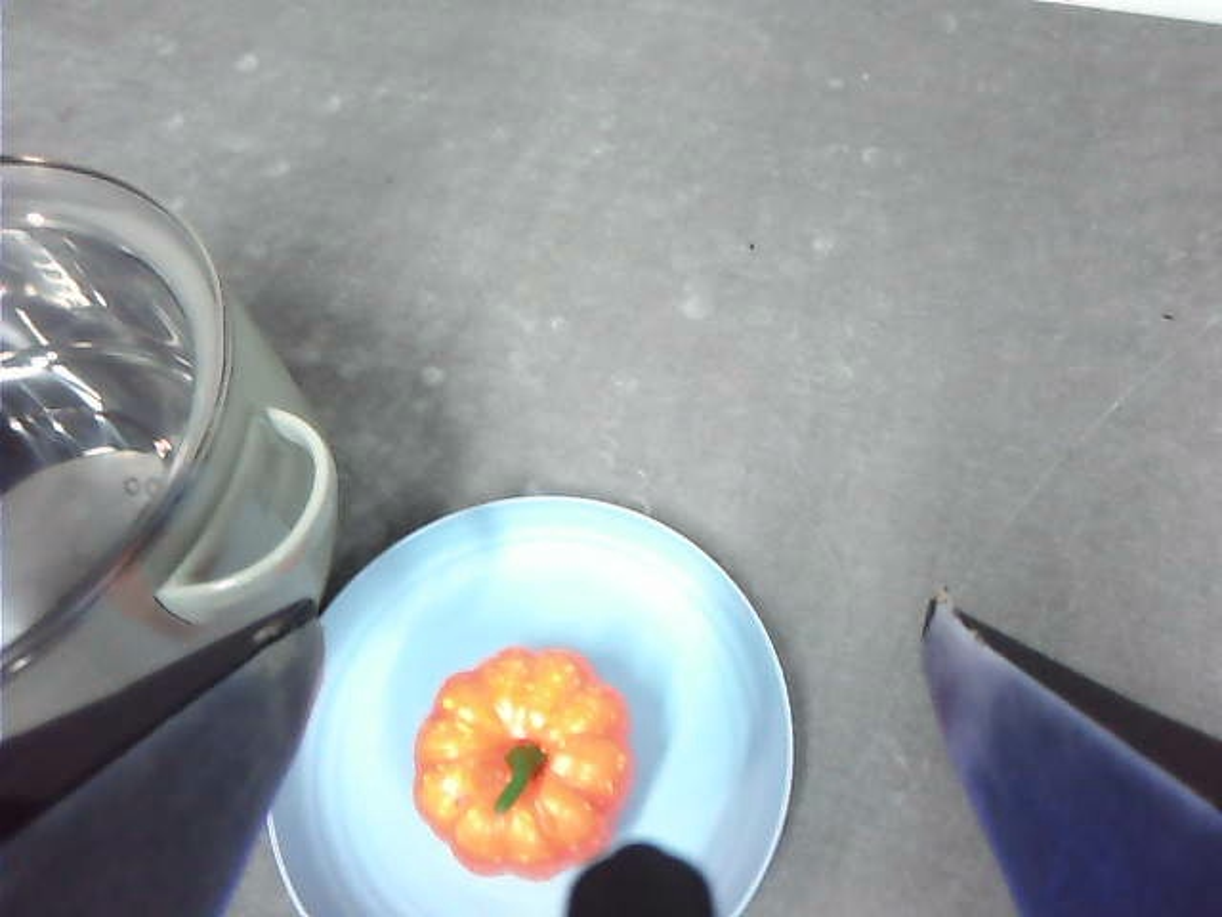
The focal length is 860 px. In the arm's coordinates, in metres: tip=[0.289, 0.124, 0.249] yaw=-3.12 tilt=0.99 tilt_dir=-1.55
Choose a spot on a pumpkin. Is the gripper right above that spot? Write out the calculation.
Pumpkin: pixel (524, 755)
Spot straight below the gripper: (613, 885)
Gap right in the image ≈ -0.031 m
Gap up in the image ≈ 0.030 m
Image right, in the arm's axes = (cos(yaw), sin(yaw)) = (cos(-3.12), sin(-3.12)) = (-1.000, -0.022)
Image up, in the arm's axes = (-sin(yaw), cos(yaw)) = (0.022, -1.000)
Move = gap right · image right + gap up · image up = -0.031 · (-1.000, -0.022) + 0.030 · (0.022, -1.000) = (0.032, -0.029) m
Goal = tip + move = (0.289, 0.124) + (0.032, -0.029) = (0.321, 0.095) m
Distance to move = √(0.032² + (-0.029)²) = 0.043 m
Lined up (within 0.02 m)? 0.043 ≥ 0.02, so no
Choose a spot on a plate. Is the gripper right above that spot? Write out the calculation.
Plate: pixel (573, 574)
Spot straight below the gripper: (613, 885)
Gap right in the image ≈ -0.020 m
Gap up in the image ≈ 0.123 m
Image right, in the arm's axes = (cos(yaw), sin(yaw)) = (cos(-3.12), sin(-3.12)) = (-1.000, -0.022)
Image up, in the arm's axes = (-sin(yaw), cos(yaw)) = (0.022, -1.000)
Move = gap right · image right + gap up · image up = -0.020 · (-1.000, -0.022) + 0.123 · (0.022, -1.000) = (0.023, -0.123) m
Goal = tip + move = (0.289, 0.124) + (0.023, -0.123) = (0.312, 0.001) m
Distance to move = √(0.023² + (-0.123)²) = 0.125 m
Lined up (within 0.02 m)? 0.125 ≥ 0.02, so no
